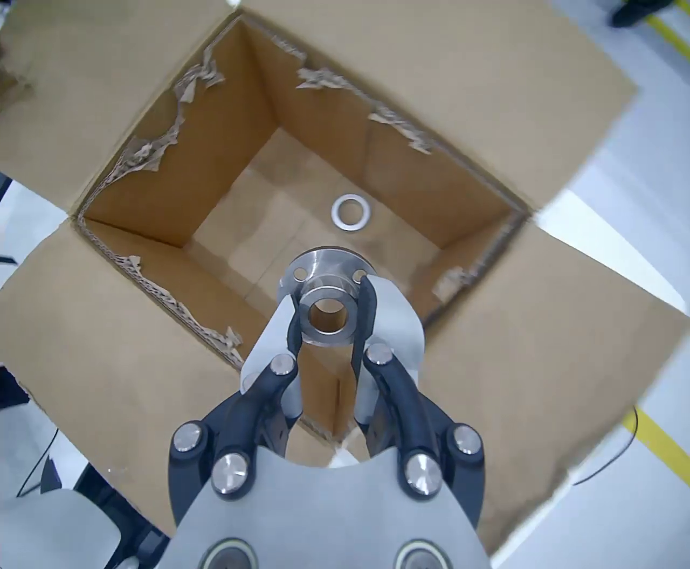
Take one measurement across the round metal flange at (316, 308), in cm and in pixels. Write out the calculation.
Actual span: about 4.9 cm
Opposite edges: (305, 341), (338, 248)
Span in the image = sqrt((338 - 305)^2 + (341 - 248)^2) = 99 px
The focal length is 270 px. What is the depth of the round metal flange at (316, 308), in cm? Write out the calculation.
Depth = focal length * actual span / span in the image = 270 * 4.9 / 99 = 13.4 cm
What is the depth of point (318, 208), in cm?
36.5
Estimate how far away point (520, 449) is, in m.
0.17
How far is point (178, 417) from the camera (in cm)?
19.0
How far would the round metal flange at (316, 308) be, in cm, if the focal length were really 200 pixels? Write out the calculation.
Depth = focal length * actual span / span in the image = 200 * 4.9 / 99 = 9.9 cm
